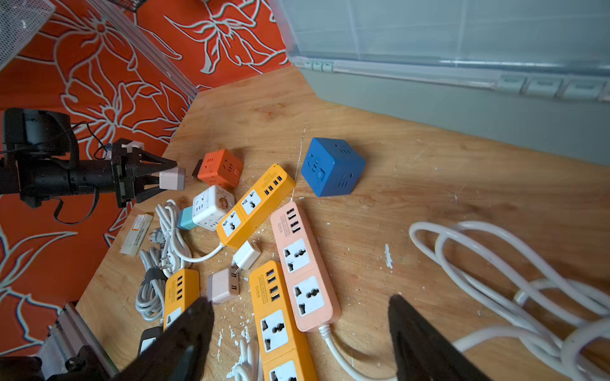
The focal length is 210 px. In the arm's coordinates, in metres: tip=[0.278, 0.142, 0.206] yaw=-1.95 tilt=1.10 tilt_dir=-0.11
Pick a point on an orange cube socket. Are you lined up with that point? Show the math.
Orange cube socket: at (220, 169)
Where the gripper would land, going straight down: (379, 324)
Error right in the picture ≈ -0.249 m
Error up in the picture ≈ 0.247 m
Picture right, in the arm's axes = (cos(yaw), sin(yaw)) = (cos(-1.95), sin(-1.95)) = (-0.370, -0.929)
Picture up, in the arm's axes = (-sin(yaw), cos(yaw)) = (0.929, -0.370)
Move = error right × picture right + error up × picture up = -0.249 × (-0.370, -0.929) + 0.247 × (0.929, -0.370) = (0.322, 0.140) m
Goal = tip + move = (0.278, 0.142) + (0.322, 0.140) = (0.600, 0.282) m
Distance to move = √(0.322² + 0.140²) = 0.351 m
Lined up (within 0.02 m)? 0.351 ≥ 0.02, so no
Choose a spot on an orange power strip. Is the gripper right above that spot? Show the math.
Orange power strip: at (280, 323)
Where the gripper would land, going straight down: (379, 324)
Error right in the picture ≈ -0.110 m
Error up in the picture ≈ 0.001 m
Picture right, in the arm's axes = (cos(yaw), sin(yaw)) = (cos(-1.95), sin(-1.95)) = (-0.370, -0.929)
Picture up, in the arm's axes = (-sin(yaw), cos(yaw)) = (0.929, -0.370)
Move = error right × picture right + error up × picture up = -0.110 × (-0.370, -0.929) + 0.001 × (0.929, -0.370) = (0.042, 0.102) m
Goal = tip + move = (0.278, 0.142) + (0.042, 0.102) = (0.320, 0.244) m
Distance to move = √(0.042² + 0.102²) = 0.110 m
Lined up (within 0.02 m)? 0.110 ≥ 0.02, so no
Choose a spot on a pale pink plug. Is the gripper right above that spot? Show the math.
Pale pink plug: at (172, 178)
Where the gripper would land, going straight down: (379, 324)
Error right in the picture ≈ -0.356 m
Error up in the picture ≈ 0.242 m
Picture right, in the arm's axes = (cos(yaw), sin(yaw)) = (cos(-1.95), sin(-1.95)) = (-0.370, -0.929)
Picture up, in the arm's axes = (-sin(yaw), cos(yaw)) = (0.929, -0.370)
Move = error right × picture right + error up × picture up = -0.356 × (-0.370, -0.929) + 0.242 × (0.929, -0.370) = (0.357, 0.241) m
Goal = tip + move = (0.278, 0.142) + (0.357, 0.241) = (0.635, 0.383) m
Distance to move = √(0.357² + 0.241²) = 0.431 m
Lined up (within 0.02 m)? 0.431 ≥ 0.02, so no
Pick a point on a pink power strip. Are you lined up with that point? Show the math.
Pink power strip: at (302, 264)
Where the gripper would land, going straight down: (379, 324)
Error right in the picture ≈ -0.080 m
Error up in the picture ≈ 0.063 m
Picture right, in the arm's axes = (cos(yaw), sin(yaw)) = (cos(-1.95), sin(-1.95)) = (-0.370, -0.929)
Picture up, in the arm's axes = (-sin(yaw), cos(yaw)) = (0.929, -0.370)
Move = error right × picture right + error up × picture up = -0.080 × (-0.370, -0.929) + 0.063 × (0.929, -0.370) = (0.088, 0.051) m
Goal = tip + move = (0.278, 0.142) + (0.088, 0.051) = (0.366, 0.193) m
Distance to move = √(0.088² + 0.051²) = 0.102 m
Lined up (within 0.02 m)? 0.102 ≥ 0.02, so no
